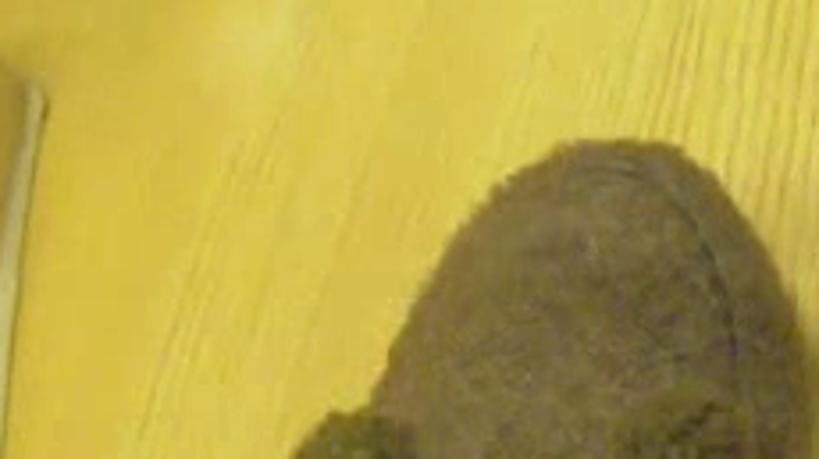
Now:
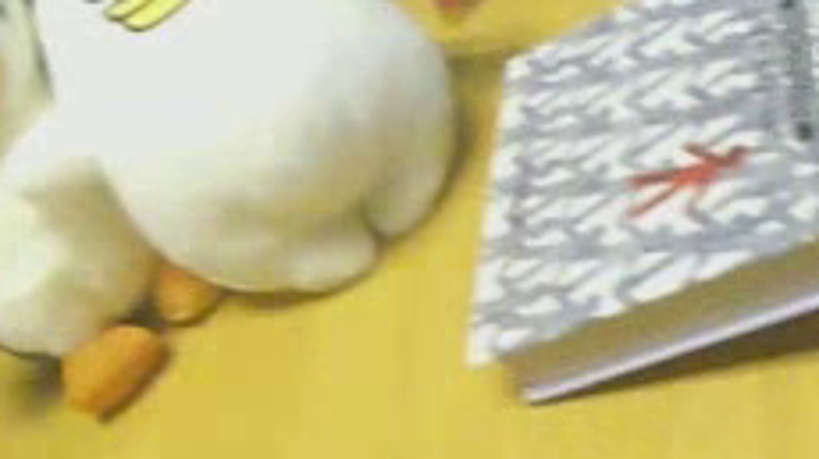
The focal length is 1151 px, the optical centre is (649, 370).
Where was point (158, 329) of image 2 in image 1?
out of view
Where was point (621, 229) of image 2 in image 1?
out of view
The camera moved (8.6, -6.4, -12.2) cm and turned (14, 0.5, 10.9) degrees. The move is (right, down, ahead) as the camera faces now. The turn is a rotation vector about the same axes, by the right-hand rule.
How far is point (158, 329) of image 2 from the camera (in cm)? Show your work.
Same point in image 1: out of view, so can't triangulate
Depth by eye ≈ 49.0 cm
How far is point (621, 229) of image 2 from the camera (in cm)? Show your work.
Same point in image 1: out of view, so can't triangulate
Depth by eye ≈ 36.5 cm
